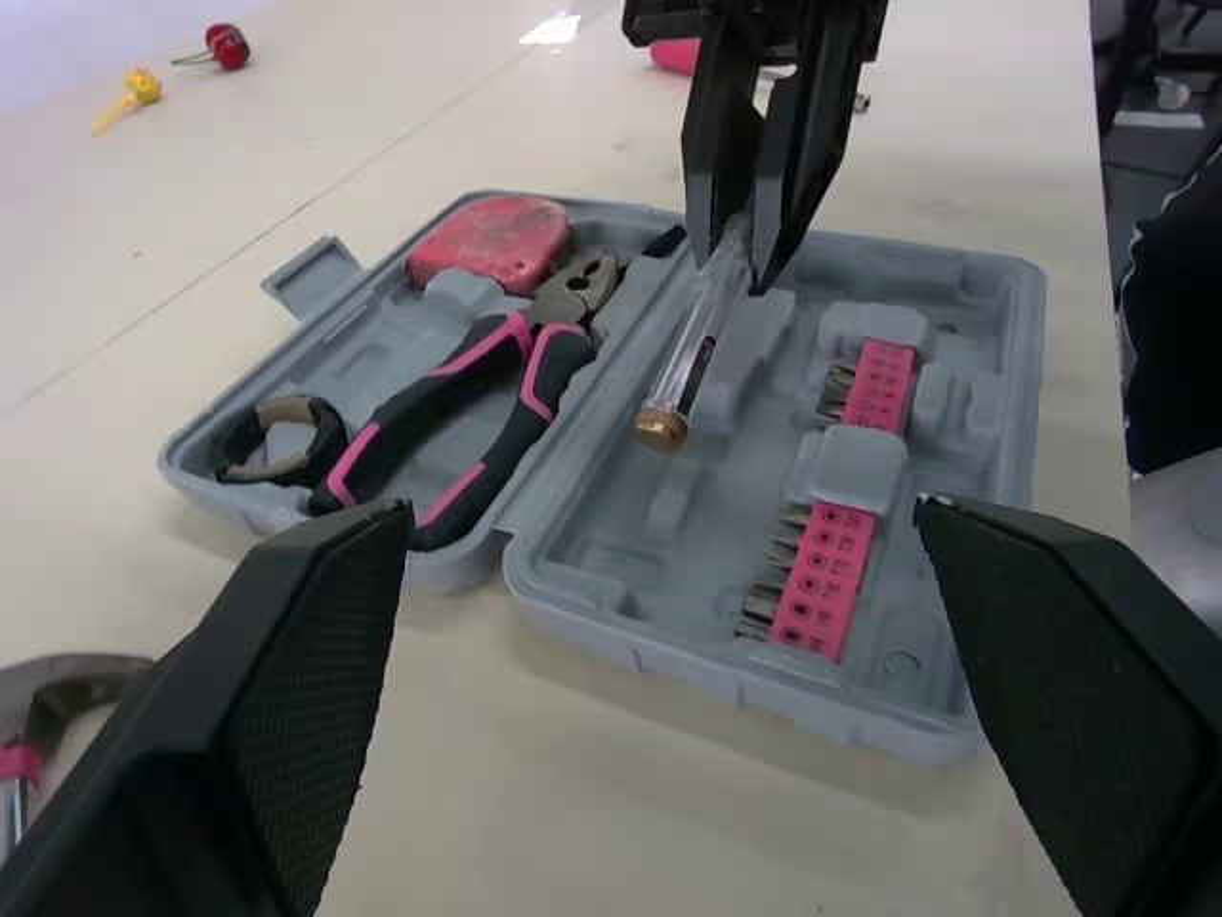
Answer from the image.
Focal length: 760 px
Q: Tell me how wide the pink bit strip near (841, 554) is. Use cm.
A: About 1.6 centimeters, judging by the image.
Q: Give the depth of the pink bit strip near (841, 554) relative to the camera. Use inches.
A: Approximately 7.2 inches.
